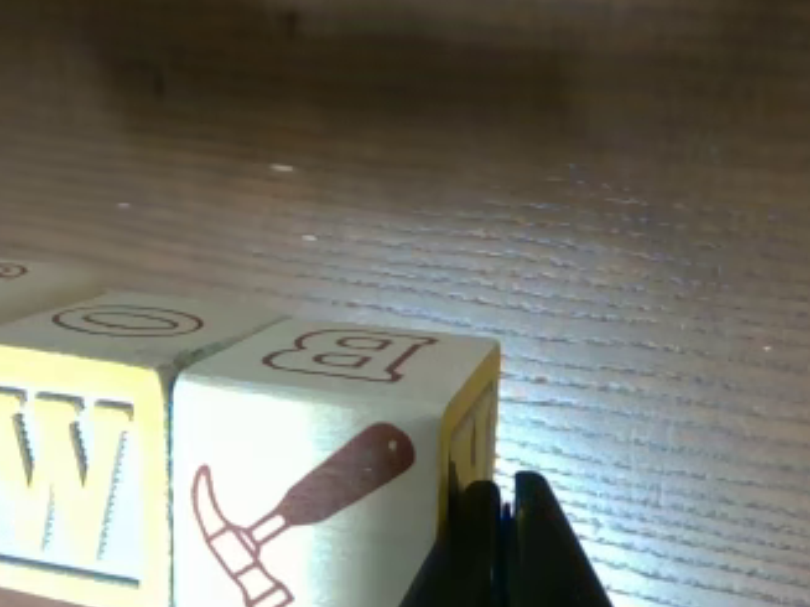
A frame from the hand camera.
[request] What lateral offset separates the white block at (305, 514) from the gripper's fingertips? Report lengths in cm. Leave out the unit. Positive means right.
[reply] -1.8
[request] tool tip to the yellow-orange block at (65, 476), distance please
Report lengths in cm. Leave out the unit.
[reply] 4.7
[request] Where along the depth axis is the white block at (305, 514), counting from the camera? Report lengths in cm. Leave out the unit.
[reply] 8.2
